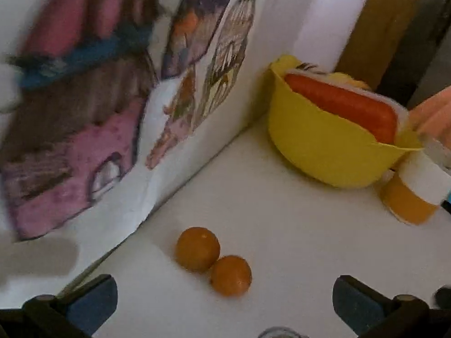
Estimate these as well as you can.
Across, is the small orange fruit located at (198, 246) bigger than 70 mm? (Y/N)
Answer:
N.
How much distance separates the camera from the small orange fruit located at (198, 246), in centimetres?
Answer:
Around 23.7 cm.
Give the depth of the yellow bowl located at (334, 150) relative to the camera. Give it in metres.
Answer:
Around 0.344 m.
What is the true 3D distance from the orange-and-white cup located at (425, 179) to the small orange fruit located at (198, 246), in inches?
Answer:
Around 12.0 in.
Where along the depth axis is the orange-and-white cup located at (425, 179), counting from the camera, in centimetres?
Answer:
Around 36.9 cm.
